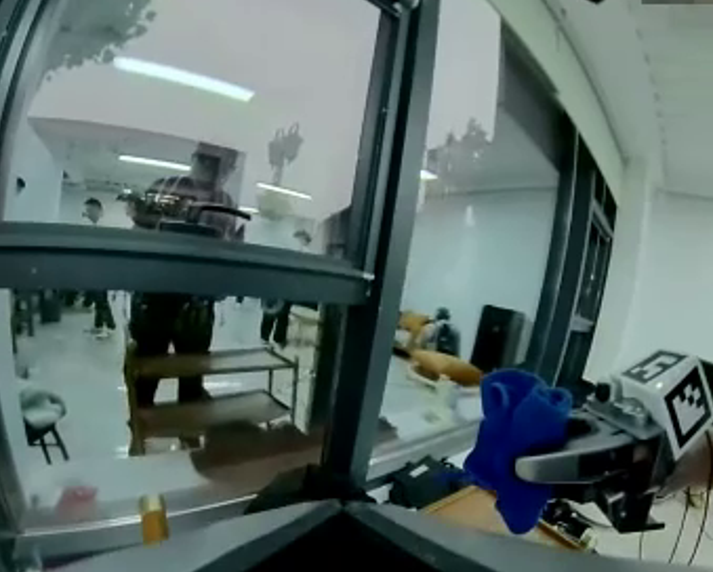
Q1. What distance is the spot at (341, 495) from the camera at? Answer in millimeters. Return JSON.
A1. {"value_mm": 691}

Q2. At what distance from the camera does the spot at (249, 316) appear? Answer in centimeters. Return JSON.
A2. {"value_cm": 74.5}

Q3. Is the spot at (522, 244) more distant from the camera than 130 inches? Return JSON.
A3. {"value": false}

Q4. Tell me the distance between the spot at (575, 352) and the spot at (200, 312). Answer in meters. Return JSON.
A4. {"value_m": 2.695}

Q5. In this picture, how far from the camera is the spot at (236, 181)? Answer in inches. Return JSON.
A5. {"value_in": 24.6}

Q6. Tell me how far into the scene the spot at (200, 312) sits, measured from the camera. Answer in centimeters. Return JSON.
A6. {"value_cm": 67.9}

